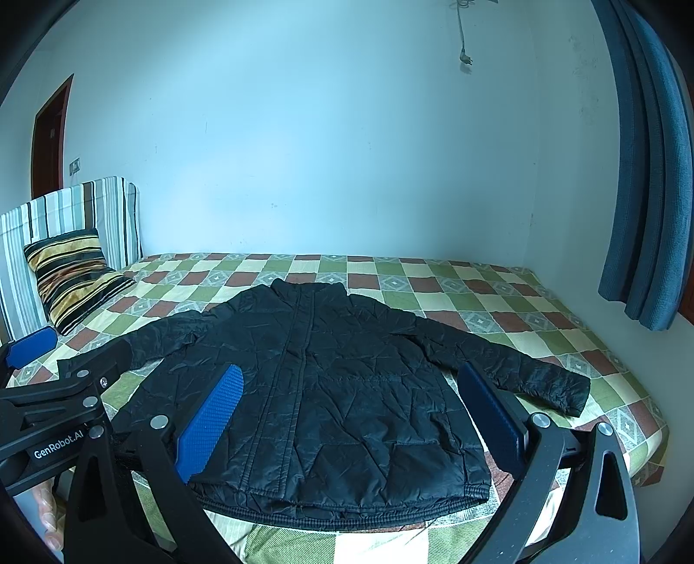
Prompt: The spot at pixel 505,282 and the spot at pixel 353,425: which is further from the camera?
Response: the spot at pixel 505,282

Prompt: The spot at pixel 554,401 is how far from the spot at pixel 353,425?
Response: about 0.371 m

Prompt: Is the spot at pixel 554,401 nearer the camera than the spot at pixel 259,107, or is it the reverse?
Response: the spot at pixel 554,401

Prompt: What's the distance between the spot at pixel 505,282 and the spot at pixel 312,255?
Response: about 0.750 m

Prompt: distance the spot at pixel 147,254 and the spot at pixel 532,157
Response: about 1.918 m

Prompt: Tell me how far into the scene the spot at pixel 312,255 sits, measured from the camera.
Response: about 1.038 m

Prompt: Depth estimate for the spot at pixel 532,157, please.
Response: about 0.839 m

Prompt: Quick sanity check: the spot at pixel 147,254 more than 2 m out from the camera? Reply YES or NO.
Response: NO

